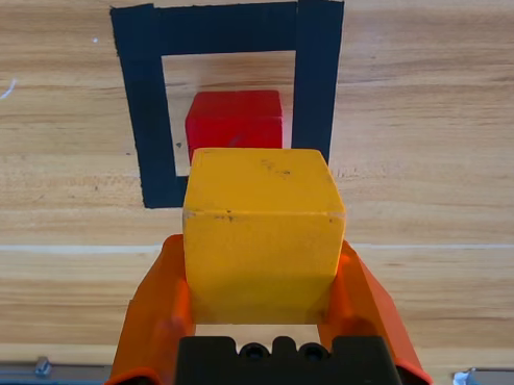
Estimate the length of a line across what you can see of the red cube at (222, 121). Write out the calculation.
Actual size: about 3.8 cm
Edge pixels: (186, 126), (281, 115)
Size in the image = sqrt((281 - 186)^2 + (126 - 115)^2) = 96 px
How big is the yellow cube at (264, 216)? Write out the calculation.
Actual size: about 5.5 cm
Edge pixels: (264, 149), (264, 323)
Size in the image = 323 - 149 = 174 px
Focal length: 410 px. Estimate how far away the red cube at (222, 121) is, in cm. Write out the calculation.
Depth = focal length * actual size / size in the image = 410 * 3.8 / 96 = 16.2 cm
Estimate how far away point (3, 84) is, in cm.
20.0
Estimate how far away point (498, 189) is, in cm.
22.1
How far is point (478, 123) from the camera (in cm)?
20.1
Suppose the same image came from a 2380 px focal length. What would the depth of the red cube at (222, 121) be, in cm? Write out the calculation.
Depth = focal length * actual size / size in the image = 2380 * 3.8 / 96 = 94.2 cm
